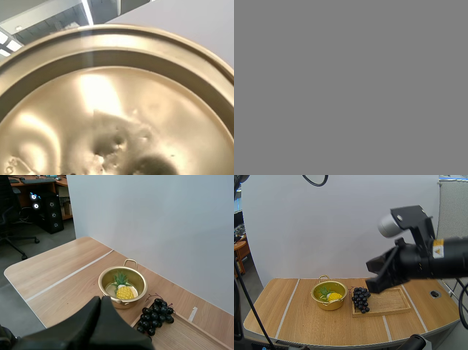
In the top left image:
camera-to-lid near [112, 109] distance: 0.139 m
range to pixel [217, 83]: 0.134 m
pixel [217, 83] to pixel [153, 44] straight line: 0.035 m
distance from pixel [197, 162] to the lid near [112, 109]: 0.047 m
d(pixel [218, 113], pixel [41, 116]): 0.086 m
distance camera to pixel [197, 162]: 0.129 m
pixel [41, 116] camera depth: 0.141 m
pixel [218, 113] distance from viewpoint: 0.136 m
